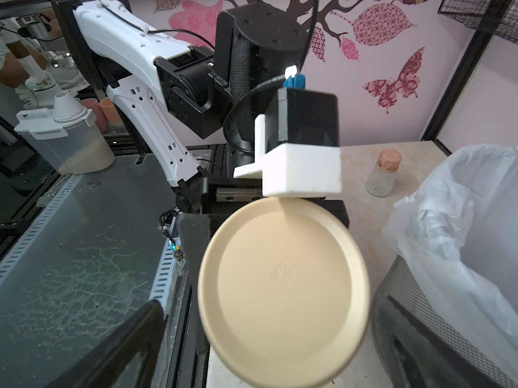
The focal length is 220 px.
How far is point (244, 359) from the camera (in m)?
0.084
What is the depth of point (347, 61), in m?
0.623
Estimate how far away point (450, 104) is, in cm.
69.1
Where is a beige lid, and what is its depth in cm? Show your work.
Pixel: (284, 285)
Edge pixels: (197, 292), (369, 292)
Apparent span = 369 - 197 = 172 px
Physical span ≈ 7.8 cm
Depth = focal length * physical span / apparent span = 220 * 7.8 / 172 = 10.0 cm
